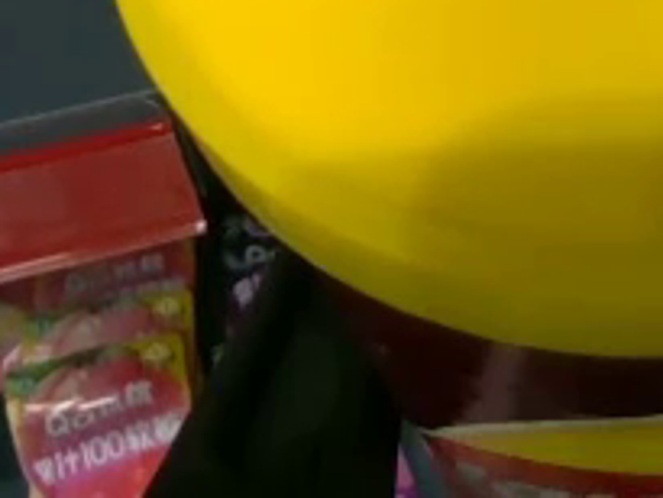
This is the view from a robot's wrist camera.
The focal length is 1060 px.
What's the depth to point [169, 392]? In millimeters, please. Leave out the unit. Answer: 704
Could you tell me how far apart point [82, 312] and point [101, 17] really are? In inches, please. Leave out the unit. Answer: 17.1
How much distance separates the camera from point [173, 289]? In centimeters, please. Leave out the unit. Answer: 76.6
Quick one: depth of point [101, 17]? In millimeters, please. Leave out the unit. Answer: 357
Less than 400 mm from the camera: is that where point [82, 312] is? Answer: No
